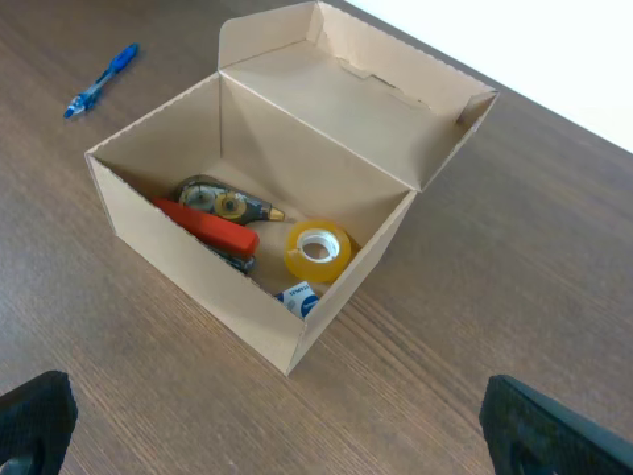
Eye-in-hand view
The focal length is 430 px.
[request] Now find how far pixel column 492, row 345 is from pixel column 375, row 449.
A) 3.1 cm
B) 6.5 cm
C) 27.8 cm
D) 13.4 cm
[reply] D
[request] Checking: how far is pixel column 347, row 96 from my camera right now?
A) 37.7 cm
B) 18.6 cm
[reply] A
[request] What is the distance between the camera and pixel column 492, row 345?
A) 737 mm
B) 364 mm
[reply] B
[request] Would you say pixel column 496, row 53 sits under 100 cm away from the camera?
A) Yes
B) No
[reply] A
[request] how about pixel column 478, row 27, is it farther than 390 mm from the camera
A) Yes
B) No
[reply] A
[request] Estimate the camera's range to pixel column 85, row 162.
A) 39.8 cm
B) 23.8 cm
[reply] A
